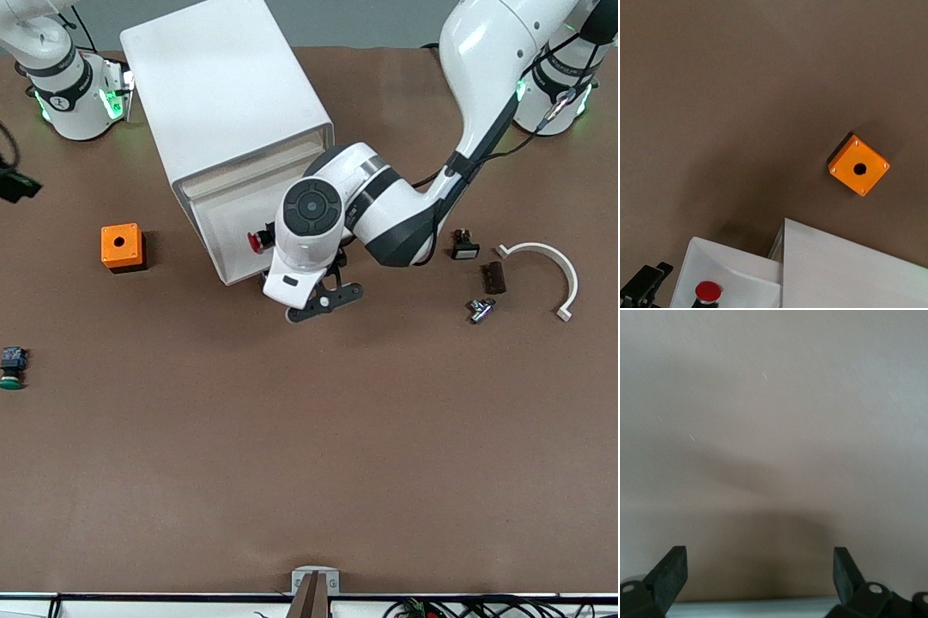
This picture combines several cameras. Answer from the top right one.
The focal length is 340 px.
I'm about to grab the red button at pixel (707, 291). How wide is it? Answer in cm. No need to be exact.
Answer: 4cm.
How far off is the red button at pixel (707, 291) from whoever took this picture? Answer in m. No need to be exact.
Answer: 0.53m.
